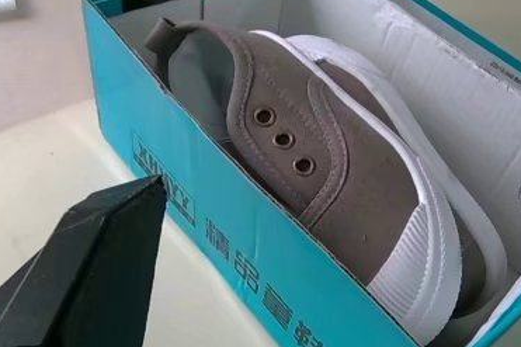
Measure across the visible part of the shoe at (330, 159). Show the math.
Actual size ≈ 13.9 cm
Edge pixels: (193, 23), (459, 287)
Size in pixels = sqrt((459 - 193)^2 + (287 - 23)^2) = 375 px
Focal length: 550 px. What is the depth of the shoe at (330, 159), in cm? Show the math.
Depth = focal length * actual size / size in pixels = 550 * 13.9 / 375 = 20.4 cm
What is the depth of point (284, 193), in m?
0.195
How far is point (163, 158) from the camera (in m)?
0.220
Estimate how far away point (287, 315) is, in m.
0.198
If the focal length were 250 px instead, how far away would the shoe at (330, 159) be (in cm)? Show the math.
Depth = focal length * actual size / size in pixels = 250 * 13.9 / 375 = 9.3 cm
